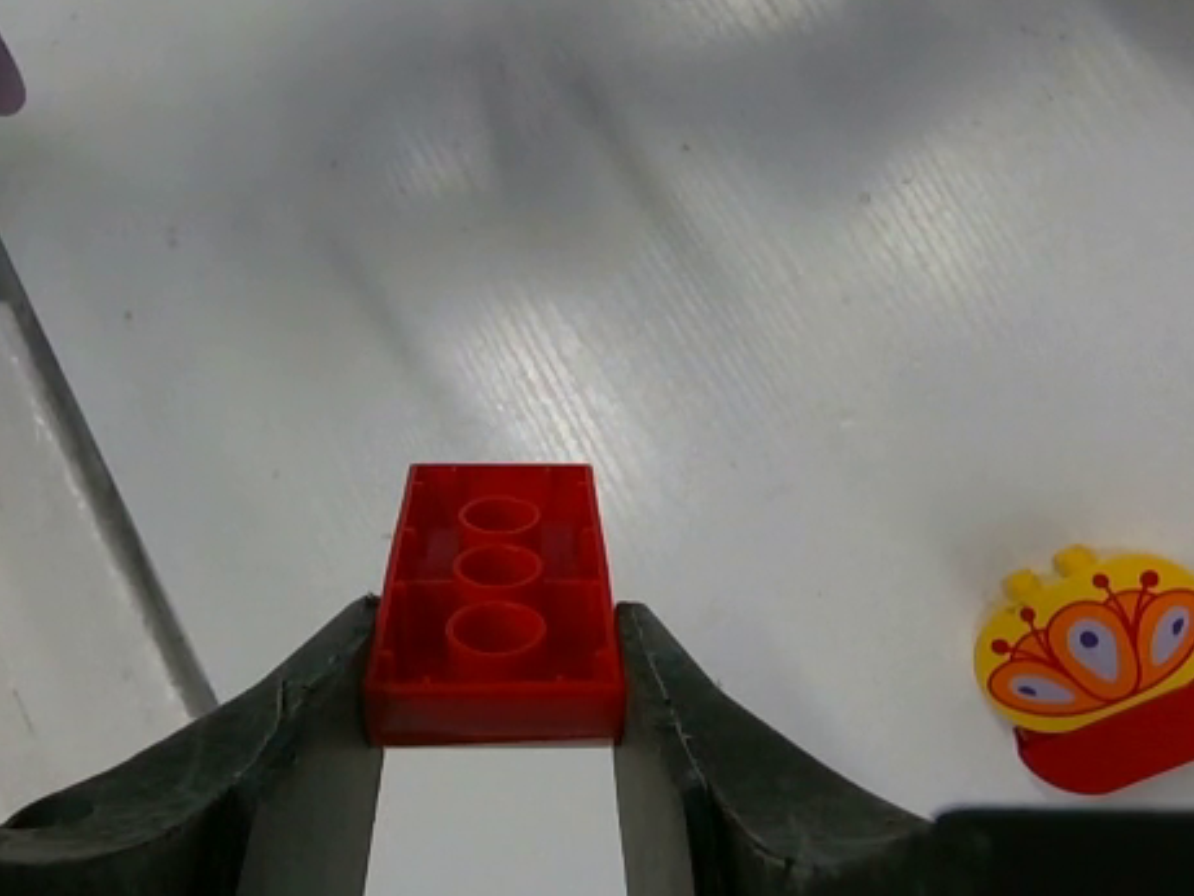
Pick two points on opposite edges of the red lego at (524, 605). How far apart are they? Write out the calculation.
Physical size ≈ 3.0 cm
Endpoints: (382, 605), (612, 605)
Size in the image = 612 − 382 = 230 px
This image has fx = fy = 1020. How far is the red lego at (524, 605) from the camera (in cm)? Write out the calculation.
Distance = focal length × physical size ÷ size in the image = 1020 × 3.0 ÷ 230 = 13.3 cm
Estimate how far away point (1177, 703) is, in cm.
27.1
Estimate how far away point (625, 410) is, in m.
0.360
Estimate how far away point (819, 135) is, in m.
0.333
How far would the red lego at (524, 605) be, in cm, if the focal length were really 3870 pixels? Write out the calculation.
Distance = focal length × physical size ÷ size in the image = 3870 × 3.0 ÷ 230 = 50.5 cm
